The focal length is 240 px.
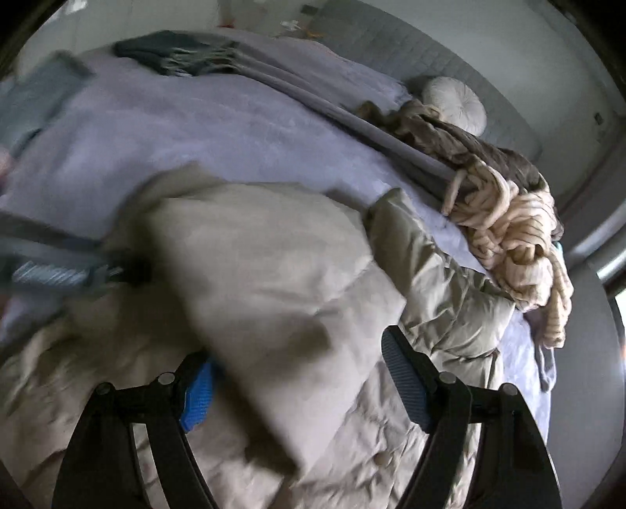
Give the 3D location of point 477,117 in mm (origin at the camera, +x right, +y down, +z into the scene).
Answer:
(872, -763, 813)

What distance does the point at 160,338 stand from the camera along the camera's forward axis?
12.6 cm

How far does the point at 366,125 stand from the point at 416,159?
119 mm

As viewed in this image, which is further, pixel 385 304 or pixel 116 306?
pixel 385 304

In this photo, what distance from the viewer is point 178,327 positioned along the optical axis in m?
0.134

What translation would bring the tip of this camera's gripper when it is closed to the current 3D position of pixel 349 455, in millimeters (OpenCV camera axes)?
(32, 105, 8)

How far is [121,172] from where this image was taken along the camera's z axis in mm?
182

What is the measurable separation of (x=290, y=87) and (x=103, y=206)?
45.2 centimetres

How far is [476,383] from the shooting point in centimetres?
20.6

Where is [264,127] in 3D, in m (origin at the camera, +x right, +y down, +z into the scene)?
(-0.064, -0.212, 0.316)

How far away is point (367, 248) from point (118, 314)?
0.205m

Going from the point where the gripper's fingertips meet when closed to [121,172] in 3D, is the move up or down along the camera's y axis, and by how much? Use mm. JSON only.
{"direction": "up", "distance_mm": 136}

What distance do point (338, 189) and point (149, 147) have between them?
9.73 inches

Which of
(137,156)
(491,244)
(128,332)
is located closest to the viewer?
(128,332)

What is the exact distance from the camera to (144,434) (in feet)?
0.296

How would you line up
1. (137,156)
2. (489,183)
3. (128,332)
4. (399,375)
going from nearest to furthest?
(399,375)
(128,332)
(137,156)
(489,183)

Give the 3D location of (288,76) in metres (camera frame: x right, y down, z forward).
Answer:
(-0.042, -0.463, 0.447)

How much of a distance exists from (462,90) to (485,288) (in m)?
1.226

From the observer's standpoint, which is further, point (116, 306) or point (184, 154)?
point (184, 154)

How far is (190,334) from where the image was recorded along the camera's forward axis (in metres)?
0.134

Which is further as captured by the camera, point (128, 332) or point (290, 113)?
point (290, 113)

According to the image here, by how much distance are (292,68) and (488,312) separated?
69.5cm

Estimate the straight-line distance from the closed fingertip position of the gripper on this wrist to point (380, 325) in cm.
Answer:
6.5

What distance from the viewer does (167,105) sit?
0.256 metres

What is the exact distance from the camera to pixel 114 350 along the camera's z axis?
0.356 feet

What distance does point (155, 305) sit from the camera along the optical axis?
0.134m

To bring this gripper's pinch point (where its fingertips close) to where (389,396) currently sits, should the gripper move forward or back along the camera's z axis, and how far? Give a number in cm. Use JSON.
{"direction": "forward", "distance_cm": 4.8}
